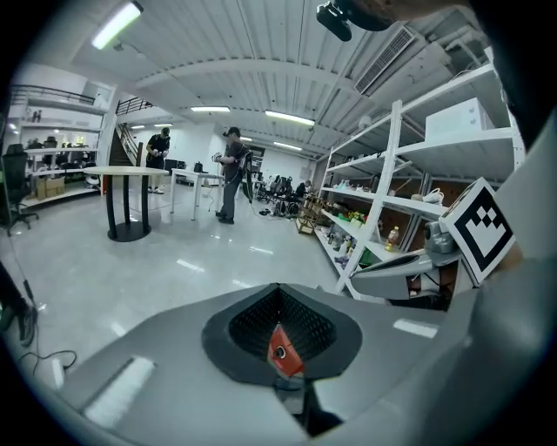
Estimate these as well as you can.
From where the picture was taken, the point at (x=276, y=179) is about 510 cm away.
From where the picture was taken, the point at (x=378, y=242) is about 106 cm away.
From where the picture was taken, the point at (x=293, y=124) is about 368 cm away.
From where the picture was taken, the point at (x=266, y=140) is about 504 cm away.
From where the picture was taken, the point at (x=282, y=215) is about 361 cm away.
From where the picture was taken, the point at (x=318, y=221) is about 277 cm away.
